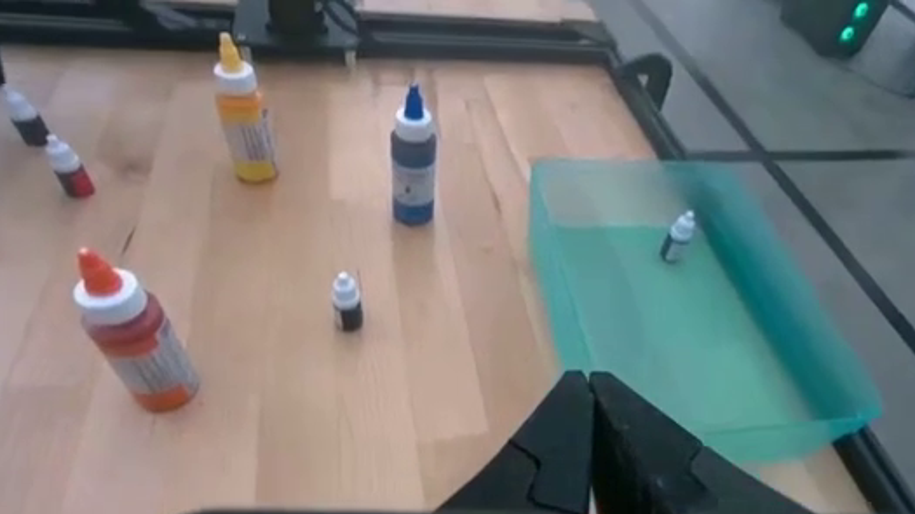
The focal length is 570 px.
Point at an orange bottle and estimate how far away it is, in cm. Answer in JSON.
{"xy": [128, 328], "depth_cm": 28.6}
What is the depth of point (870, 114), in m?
2.82
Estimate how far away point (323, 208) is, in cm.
47.5
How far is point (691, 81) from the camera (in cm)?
274.0
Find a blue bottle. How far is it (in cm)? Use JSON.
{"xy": [415, 133], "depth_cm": 41.7}
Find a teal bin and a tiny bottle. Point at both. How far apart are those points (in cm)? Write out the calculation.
Teal bin: pixel (708, 330), depth ≈ 45.6 cm
Tiny bottle: pixel (682, 229), depth ≈ 48.2 cm
Offset in the image plane ≈ 8.7 cm
Depth offset = 48.2 - 45.6 = 2.6 cm
Straight-line distance = √(offset in the image plane² + depth offset²) = √(8.7² + 2.6²) = 9.1 cm
